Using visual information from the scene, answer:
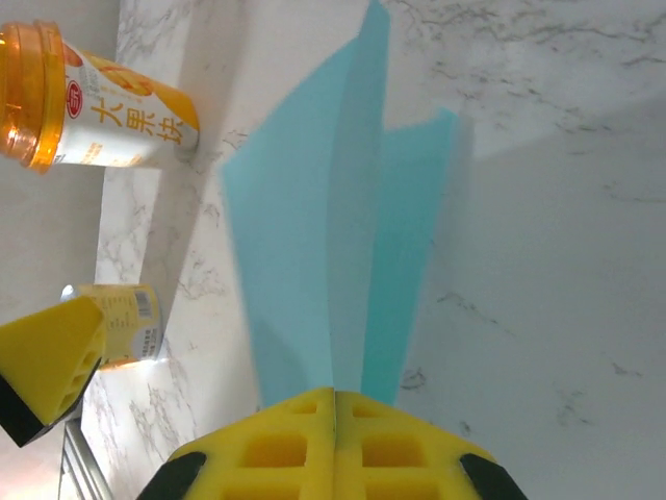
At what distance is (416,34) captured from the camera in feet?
0.556

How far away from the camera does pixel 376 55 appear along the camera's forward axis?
0.185 metres

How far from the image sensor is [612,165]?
119 mm

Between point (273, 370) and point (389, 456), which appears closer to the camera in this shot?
point (389, 456)

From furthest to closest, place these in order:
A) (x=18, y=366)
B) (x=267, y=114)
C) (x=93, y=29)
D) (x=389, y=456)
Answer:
(x=93, y=29) → (x=267, y=114) → (x=18, y=366) → (x=389, y=456)

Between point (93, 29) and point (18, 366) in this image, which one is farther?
point (93, 29)

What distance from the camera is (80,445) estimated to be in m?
0.531

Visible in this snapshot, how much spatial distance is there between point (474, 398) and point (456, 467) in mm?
95

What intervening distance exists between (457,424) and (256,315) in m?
0.136

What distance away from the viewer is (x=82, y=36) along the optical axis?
1.653 ft

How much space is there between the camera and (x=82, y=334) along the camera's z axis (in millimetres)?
204

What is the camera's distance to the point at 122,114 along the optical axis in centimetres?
26.5

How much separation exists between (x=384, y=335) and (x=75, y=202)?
1.686 ft

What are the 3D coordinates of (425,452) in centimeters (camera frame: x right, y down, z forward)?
(1.5, 3.2, 6.6)

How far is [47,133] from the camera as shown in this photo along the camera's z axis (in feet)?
0.784

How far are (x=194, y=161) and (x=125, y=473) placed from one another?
319 millimetres

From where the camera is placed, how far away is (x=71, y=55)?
0.245 m

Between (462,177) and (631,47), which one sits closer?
(631,47)

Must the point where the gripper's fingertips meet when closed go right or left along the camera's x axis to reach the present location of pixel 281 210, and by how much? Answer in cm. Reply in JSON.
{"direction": "left", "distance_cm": 3.0}

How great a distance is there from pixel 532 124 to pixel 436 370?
0.311ft

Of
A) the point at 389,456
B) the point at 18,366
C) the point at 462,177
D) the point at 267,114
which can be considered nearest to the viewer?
the point at 389,456

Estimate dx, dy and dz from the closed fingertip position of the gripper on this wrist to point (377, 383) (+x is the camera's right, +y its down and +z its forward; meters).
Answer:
(0.019, 0.021, 0.086)

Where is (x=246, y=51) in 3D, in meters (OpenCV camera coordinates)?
(-0.056, -0.131, 0.265)

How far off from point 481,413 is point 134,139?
0.877 ft

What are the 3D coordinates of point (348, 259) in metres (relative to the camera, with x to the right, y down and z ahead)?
(0.007, 0.003, 0.194)

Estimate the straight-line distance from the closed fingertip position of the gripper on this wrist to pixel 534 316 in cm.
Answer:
7.8

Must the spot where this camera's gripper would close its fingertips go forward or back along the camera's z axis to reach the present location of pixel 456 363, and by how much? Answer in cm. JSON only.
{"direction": "forward", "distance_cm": 5.9}
